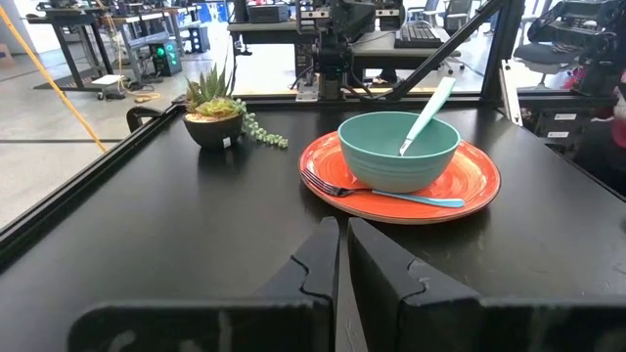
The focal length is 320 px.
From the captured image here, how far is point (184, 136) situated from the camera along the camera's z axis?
2.031 ft

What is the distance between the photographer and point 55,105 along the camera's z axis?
3.751 m

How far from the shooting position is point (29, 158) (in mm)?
2533

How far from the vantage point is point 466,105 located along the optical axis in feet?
2.382

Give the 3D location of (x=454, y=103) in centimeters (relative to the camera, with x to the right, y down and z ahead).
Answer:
(32.2, -17.5, 73.1)

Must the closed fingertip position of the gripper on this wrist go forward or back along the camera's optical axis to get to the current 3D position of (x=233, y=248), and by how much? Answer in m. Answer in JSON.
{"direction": "forward", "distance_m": 0.238}

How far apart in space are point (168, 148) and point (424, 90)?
1.970 ft

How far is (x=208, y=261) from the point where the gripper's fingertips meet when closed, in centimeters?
26.2

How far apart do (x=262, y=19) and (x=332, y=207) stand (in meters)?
0.947

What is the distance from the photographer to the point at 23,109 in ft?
12.036

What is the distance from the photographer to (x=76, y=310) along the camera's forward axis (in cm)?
28.3

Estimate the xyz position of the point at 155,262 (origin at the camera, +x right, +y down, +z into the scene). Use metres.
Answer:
(-0.170, 0.088, 0.332)

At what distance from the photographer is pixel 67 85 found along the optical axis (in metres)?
4.264

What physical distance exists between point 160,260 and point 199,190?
13.5cm

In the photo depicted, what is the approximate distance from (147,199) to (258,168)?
0.163 metres

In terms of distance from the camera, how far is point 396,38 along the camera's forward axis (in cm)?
106.1

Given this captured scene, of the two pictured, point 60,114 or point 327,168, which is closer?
point 327,168

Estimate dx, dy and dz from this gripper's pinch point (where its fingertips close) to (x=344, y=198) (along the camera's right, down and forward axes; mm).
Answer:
(26, 6, 285)

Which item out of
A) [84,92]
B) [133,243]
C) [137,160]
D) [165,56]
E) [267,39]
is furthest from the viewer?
[165,56]

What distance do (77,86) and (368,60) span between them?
4.556m

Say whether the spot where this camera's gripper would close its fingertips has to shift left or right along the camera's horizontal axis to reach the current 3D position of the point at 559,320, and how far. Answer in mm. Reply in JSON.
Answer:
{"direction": "right", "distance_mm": 17}

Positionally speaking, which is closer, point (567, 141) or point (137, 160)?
point (137, 160)

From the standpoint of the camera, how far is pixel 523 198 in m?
0.406

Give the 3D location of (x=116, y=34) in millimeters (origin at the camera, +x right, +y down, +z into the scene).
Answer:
(-2634, -1908, 4146)

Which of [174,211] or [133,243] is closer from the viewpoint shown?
[133,243]

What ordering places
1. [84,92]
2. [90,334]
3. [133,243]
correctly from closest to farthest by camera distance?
1. [90,334]
2. [133,243]
3. [84,92]

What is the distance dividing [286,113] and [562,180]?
516mm
